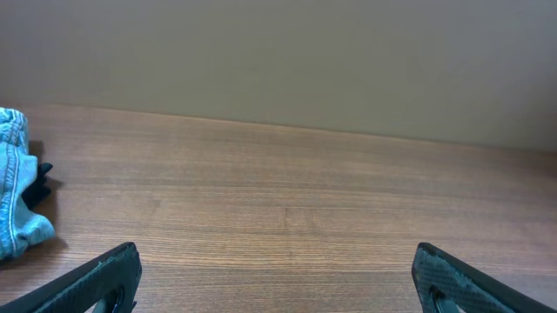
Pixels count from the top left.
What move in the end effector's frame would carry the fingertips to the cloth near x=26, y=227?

Left by 22.8 cm, down by 9.6 cm and forward by 12.7 cm

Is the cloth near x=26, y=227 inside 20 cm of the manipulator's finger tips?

No

